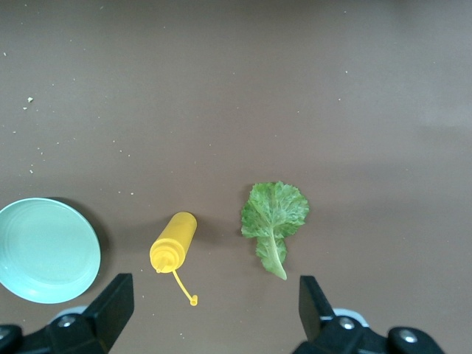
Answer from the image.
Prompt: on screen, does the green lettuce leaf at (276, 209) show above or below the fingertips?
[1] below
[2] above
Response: [2] above

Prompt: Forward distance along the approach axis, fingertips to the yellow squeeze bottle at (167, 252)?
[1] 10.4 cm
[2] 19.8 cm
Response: [2] 19.8 cm

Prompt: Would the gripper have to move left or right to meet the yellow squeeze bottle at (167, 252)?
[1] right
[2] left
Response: [2] left

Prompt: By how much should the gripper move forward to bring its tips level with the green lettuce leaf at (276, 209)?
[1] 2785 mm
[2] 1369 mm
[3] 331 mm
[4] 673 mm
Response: [3] 331 mm

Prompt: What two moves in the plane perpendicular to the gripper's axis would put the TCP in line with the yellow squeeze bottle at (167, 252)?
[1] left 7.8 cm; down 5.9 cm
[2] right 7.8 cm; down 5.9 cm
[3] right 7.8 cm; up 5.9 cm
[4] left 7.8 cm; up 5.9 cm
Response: [1] left 7.8 cm; down 5.9 cm

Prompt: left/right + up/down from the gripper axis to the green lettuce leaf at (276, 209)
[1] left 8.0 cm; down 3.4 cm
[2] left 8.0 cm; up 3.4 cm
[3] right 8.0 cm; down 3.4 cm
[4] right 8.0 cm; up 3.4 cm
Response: [3] right 8.0 cm; down 3.4 cm

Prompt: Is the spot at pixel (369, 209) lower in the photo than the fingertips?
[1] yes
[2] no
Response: [2] no

